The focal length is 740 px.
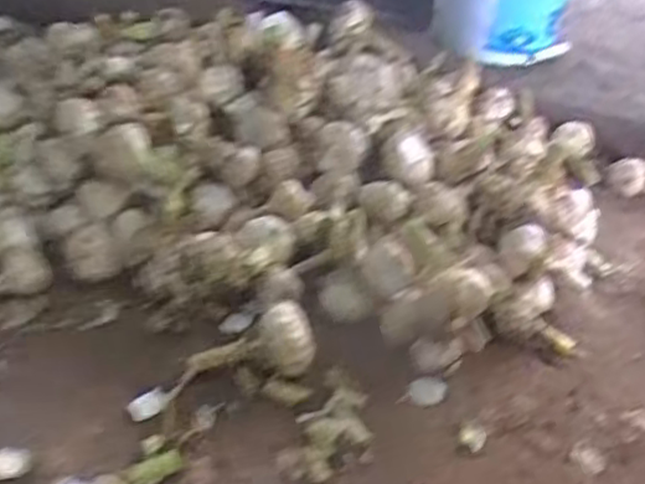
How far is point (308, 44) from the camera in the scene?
1.213m

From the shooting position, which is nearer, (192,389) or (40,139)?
(192,389)

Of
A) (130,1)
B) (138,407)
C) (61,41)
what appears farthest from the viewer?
(130,1)

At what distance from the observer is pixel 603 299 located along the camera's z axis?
855 millimetres

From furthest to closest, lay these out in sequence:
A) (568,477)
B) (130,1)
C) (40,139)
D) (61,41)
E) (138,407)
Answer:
(130,1)
(61,41)
(40,139)
(138,407)
(568,477)

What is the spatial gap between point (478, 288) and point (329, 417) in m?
0.193

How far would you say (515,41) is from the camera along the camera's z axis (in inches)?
46.16

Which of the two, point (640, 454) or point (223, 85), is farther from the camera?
point (223, 85)

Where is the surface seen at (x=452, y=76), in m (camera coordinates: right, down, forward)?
(0.191, -0.240, 1.103)

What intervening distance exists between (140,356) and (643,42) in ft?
3.465

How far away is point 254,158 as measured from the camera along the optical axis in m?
0.946

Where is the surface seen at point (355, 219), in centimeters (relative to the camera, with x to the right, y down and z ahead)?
(3.5, -2.3, 78.3)

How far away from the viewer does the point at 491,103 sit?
1.128 metres

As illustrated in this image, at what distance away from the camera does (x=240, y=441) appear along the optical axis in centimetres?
66.8

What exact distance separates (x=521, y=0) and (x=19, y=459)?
37.02 inches

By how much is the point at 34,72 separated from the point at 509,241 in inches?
30.56

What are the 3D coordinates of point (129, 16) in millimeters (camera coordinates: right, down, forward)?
(-306, -357, 1256)

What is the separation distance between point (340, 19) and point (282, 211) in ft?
1.642

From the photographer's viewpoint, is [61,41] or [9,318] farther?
[61,41]

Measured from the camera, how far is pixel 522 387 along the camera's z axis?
730 mm

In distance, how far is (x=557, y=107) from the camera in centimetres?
113.2

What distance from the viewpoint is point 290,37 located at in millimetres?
1225

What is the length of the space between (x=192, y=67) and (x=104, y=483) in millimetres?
625
